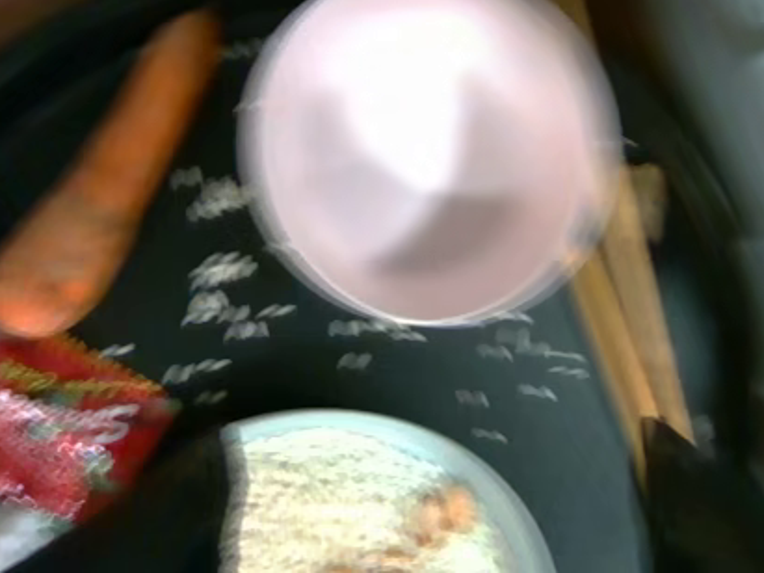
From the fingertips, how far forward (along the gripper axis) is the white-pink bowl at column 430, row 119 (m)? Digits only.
0.175
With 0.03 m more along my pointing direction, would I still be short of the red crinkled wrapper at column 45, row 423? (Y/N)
Y
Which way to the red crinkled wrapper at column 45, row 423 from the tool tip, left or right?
left
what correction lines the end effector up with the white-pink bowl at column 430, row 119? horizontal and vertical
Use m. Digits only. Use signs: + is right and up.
-0.004, 0.006
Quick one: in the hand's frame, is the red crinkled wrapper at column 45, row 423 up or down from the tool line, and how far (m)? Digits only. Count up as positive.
-0.069
